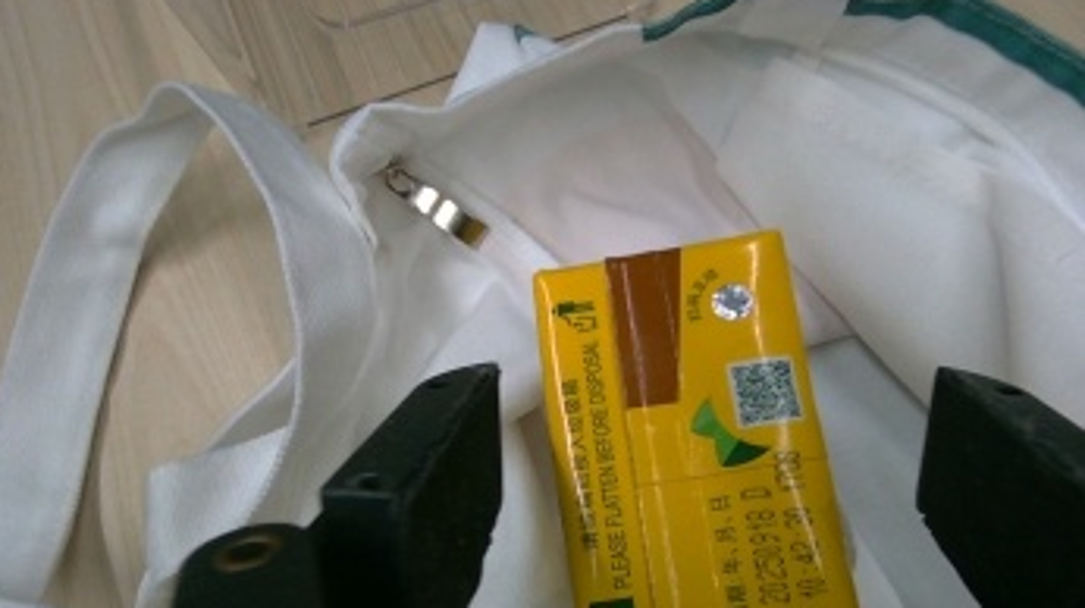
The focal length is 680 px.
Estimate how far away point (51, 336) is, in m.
0.202
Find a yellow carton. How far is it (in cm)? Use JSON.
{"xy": [713, 587], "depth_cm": 9.4}
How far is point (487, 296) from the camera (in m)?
0.199
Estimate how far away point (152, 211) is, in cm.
21.3
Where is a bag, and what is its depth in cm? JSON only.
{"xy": [1026, 249], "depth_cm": 17.6}
